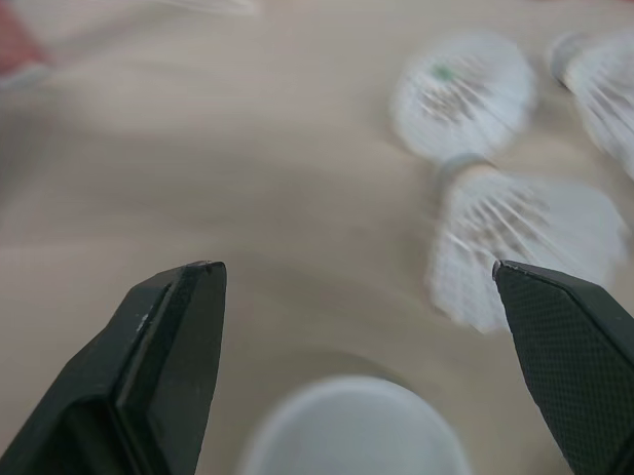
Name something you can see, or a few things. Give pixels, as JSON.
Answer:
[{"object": "lid", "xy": [355, 430]}]

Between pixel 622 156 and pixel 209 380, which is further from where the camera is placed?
pixel 622 156

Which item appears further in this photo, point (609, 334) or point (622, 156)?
point (622, 156)

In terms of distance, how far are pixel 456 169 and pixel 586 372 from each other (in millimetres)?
149

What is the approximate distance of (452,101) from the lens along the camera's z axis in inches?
8.35

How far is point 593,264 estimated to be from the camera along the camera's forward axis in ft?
0.492

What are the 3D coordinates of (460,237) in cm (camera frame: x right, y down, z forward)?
(6.1, 0.0, 16.8)

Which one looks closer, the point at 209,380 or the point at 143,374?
the point at 143,374

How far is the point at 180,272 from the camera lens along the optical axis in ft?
0.265

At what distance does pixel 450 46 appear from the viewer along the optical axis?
218 millimetres

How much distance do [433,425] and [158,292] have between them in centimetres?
9.0

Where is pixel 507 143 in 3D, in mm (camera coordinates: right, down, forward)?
(101, -50, 211)

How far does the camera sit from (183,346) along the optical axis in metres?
0.068

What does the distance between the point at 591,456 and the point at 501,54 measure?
0.204m

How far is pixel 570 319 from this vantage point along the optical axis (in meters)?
0.071

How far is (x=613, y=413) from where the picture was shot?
0.200 ft

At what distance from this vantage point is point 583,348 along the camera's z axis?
6.8cm

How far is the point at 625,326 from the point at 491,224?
10.9 centimetres
